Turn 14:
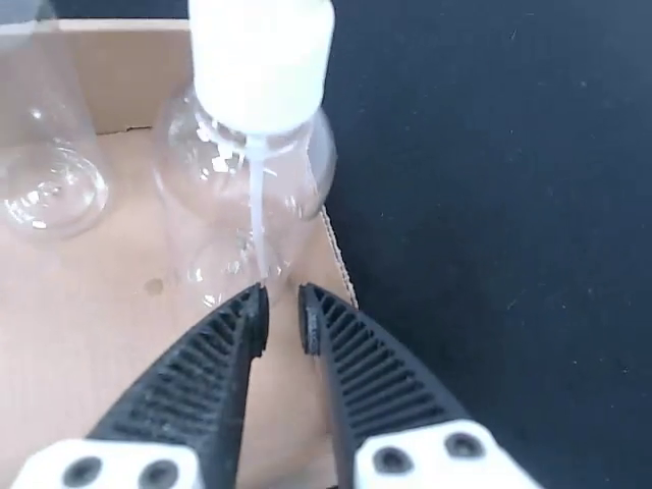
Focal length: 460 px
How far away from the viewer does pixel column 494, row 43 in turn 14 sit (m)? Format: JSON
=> {"answer_m": 0.268}
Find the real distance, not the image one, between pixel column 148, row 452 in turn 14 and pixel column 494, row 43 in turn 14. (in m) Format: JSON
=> {"answer_m": 0.275}
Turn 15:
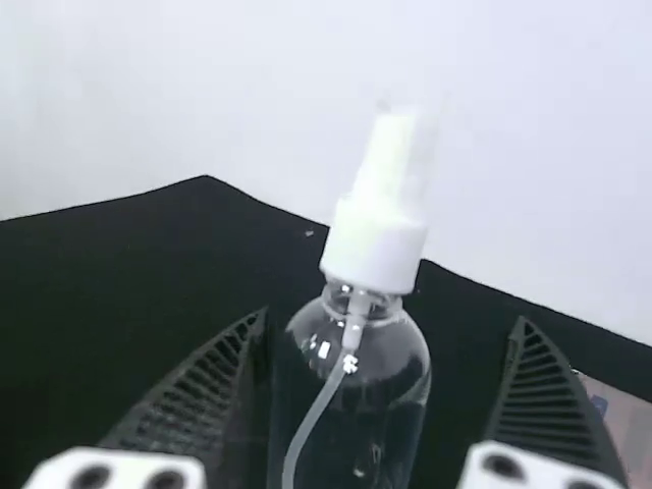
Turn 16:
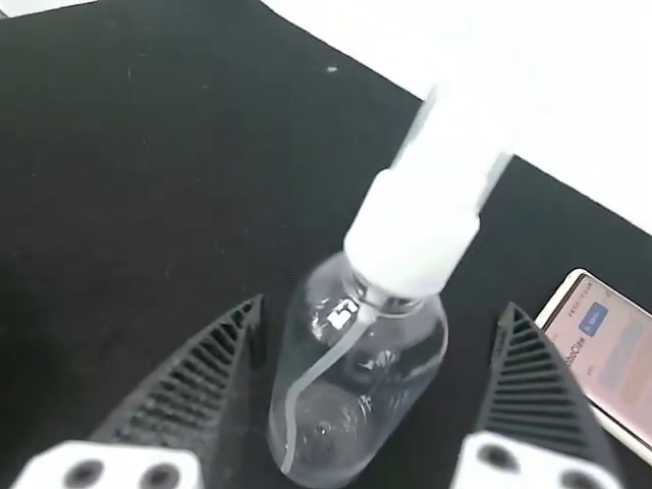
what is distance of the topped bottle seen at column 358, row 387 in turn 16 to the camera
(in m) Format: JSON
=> {"answer_m": 0.114}
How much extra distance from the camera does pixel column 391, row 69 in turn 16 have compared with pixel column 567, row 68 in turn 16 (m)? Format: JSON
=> {"answer_m": 0.075}
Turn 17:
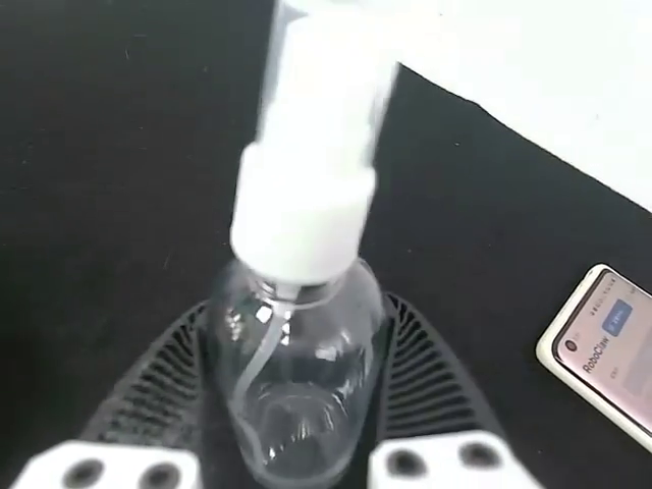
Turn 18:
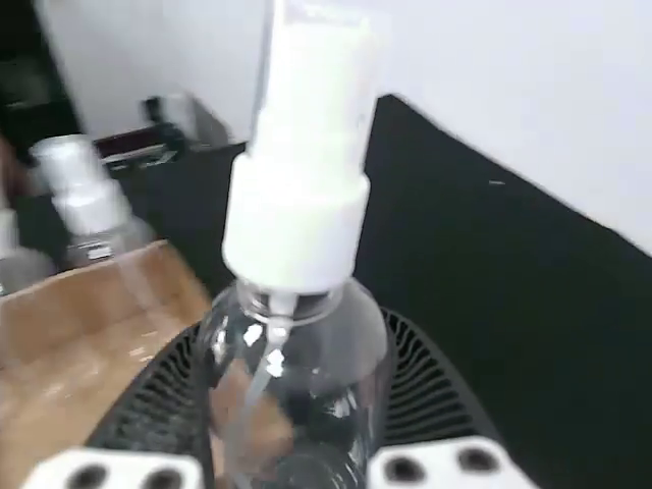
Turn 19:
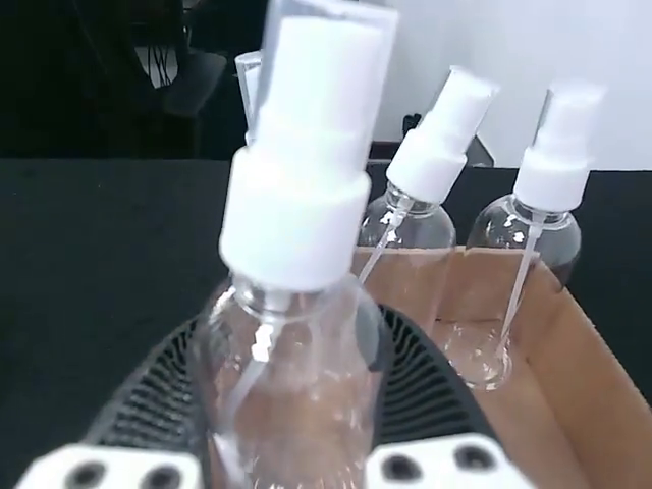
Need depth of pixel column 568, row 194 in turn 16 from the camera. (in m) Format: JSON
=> {"answer_m": 0.307}
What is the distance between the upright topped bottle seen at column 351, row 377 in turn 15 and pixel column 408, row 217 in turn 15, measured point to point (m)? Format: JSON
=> {"answer_m": 0.038}
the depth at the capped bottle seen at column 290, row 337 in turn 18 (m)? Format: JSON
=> {"answer_m": 0.091}
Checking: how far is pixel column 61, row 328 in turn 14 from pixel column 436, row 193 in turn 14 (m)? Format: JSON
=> {"answer_m": 0.160}
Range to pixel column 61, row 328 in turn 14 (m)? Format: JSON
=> {"answer_m": 0.152}
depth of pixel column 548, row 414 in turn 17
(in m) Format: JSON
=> {"answer_m": 0.181}
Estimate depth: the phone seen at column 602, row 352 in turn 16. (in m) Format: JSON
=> {"answer_m": 0.212}
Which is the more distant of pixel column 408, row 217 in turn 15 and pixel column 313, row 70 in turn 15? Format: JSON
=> {"answer": "pixel column 313, row 70 in turn 15"}
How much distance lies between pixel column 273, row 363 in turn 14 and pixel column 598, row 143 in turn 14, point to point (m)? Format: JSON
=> {"answer_m": 0.215}
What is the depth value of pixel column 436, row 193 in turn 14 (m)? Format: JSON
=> {"answer_m": 0.215}
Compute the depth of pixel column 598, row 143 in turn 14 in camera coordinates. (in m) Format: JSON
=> {"answer_m": 0.255}
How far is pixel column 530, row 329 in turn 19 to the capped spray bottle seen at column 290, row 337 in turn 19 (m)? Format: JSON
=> {"answer_m": 0.158}
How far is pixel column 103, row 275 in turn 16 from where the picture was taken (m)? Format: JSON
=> {"answer_m": 0.205}
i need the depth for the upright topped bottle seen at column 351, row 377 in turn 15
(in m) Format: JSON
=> {"answer_m": 0.104}
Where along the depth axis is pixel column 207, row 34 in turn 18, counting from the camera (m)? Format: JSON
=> {"answer_m": 1.022}
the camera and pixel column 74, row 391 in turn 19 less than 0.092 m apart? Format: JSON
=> {"answer": false}
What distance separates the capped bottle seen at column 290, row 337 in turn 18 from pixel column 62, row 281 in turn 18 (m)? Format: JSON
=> {"answer_m": 0.226}
